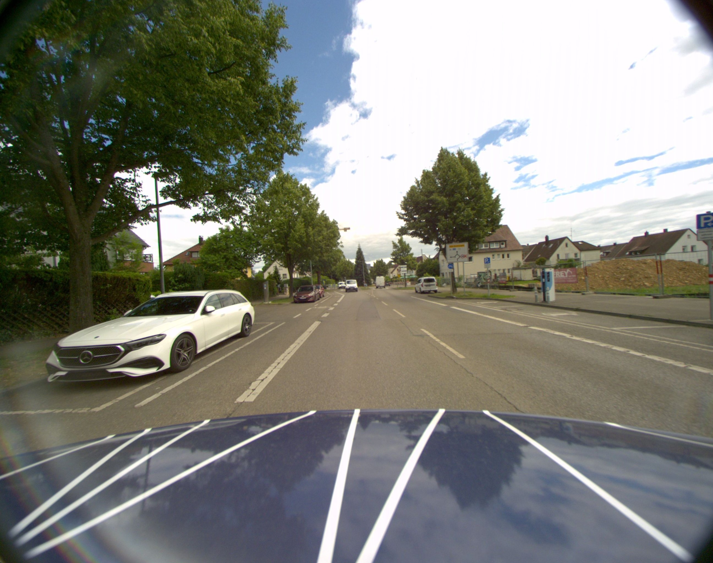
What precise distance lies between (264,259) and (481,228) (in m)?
18.9

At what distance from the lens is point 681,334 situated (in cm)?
623

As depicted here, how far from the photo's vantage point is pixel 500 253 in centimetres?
5224

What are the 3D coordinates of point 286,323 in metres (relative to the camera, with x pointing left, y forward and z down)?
(3.12, 10.92, 1.69)

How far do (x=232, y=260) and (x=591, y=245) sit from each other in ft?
225

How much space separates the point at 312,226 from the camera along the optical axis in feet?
79.9

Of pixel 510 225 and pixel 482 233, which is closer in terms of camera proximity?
pixel 482 233

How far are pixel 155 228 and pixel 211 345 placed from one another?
22.2 ft

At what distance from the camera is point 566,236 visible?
53.1 meters

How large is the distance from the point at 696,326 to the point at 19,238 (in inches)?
776

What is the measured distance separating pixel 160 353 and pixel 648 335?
1089cm

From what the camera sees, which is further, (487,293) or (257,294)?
(257,294)

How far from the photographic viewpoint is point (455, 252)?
19.7 meters

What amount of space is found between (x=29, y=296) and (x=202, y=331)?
23.9 feet

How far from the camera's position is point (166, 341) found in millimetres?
4395

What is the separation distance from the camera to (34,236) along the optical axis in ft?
25.5

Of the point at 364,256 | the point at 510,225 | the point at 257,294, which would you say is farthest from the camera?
the point at 364,256

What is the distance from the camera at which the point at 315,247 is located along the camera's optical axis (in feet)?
79.3

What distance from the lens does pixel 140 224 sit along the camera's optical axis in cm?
807

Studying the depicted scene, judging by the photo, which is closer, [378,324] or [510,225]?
[378,324]

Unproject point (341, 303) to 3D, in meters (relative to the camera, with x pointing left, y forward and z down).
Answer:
(1.31, 20.44, 1.53)

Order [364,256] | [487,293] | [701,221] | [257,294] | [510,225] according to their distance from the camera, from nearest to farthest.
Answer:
[701,221] < [487,293] < [257,294] < [510,225] < [364,256]

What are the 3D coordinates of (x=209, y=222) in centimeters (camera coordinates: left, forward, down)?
(526, 887, -220)
